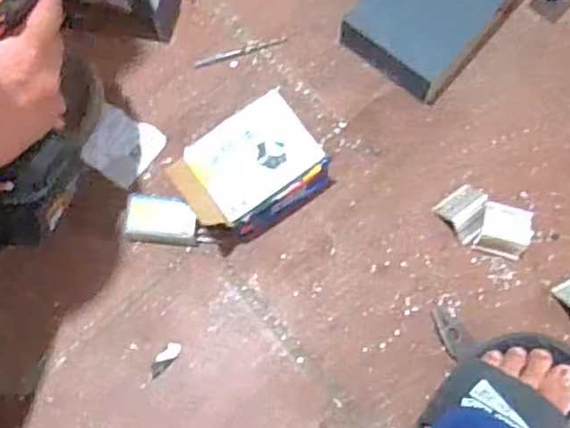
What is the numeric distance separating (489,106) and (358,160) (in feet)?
0.519

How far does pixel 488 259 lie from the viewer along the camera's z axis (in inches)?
25.40

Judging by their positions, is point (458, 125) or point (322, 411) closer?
point (322, 411)

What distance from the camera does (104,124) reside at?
27.07 inches

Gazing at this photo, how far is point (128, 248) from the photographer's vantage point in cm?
66.5

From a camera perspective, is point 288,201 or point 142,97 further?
point 142,97

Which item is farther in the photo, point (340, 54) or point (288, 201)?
point (340, 54)

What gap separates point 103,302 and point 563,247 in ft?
1.553

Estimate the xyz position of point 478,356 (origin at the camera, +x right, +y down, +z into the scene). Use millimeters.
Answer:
(177, 130, 576)

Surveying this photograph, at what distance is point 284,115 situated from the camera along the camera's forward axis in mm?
634

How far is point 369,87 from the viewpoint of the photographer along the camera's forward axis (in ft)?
2.301

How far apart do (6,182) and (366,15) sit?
404 millimetres

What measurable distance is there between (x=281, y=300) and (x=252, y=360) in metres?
0.065

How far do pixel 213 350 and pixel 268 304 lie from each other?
0.071 m

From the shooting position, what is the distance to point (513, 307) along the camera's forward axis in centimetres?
63.3

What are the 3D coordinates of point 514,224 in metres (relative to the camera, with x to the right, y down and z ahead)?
(0.228, 0.011, 0.625)

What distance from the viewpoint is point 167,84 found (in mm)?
716

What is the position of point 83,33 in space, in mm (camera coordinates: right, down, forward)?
(-220, -197, 705)

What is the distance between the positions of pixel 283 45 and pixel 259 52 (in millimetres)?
29

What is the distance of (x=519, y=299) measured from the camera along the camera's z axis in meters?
0.635

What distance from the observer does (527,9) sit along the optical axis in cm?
72.1
